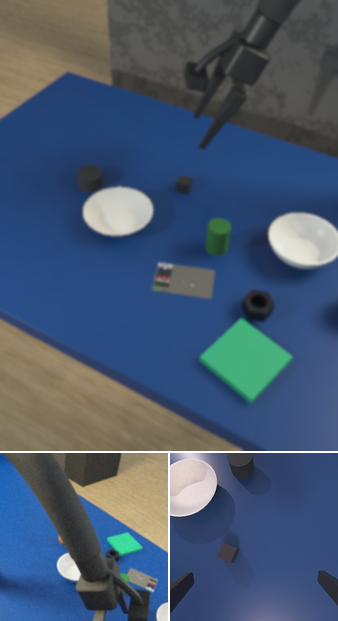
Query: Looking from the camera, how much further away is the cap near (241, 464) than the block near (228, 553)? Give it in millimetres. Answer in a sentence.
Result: Taking the block near (228, 553) as the reference, the cap near (241, 464) is farther away by 25 mm.
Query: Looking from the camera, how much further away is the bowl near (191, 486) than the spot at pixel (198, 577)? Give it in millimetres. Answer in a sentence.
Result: Taking the spot at pixel (198, 577) as the reference, the bowl near (191, 486) is farther away by 33 mm.
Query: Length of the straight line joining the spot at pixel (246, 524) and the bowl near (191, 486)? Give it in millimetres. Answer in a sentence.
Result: From the spot at pixel (246, 524) to the bowl near (191, 486) it is 130 mm.
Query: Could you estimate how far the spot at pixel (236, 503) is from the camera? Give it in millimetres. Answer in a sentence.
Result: The spot at pixel (236, 503) has a depth from the camera of 196 mm.
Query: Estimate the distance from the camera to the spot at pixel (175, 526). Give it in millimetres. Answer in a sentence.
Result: Measured from the camera, the spot at pixel (175, 526) is 195 mm away.
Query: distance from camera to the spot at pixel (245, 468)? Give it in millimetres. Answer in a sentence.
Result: From the viewpoint of this photo, the spot at pixel (245, 468) is 186 mm away.
